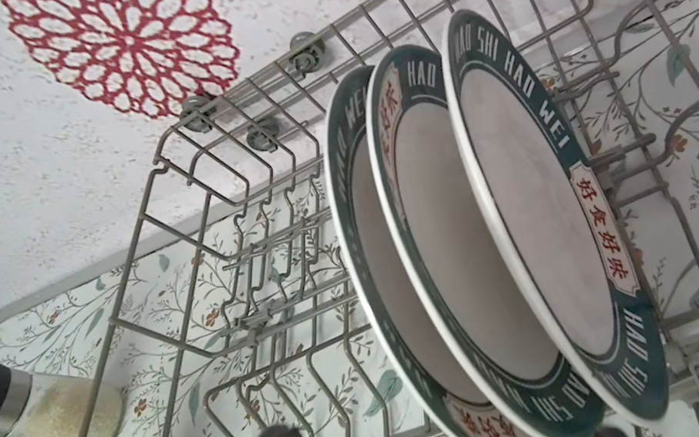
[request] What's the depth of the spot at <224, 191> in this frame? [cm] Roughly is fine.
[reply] 59
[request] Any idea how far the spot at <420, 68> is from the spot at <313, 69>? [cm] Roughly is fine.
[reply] 22
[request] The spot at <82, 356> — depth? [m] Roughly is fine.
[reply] 0.61
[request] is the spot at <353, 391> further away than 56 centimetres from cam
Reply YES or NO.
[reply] NO
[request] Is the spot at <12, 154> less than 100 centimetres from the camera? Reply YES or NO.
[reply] YES
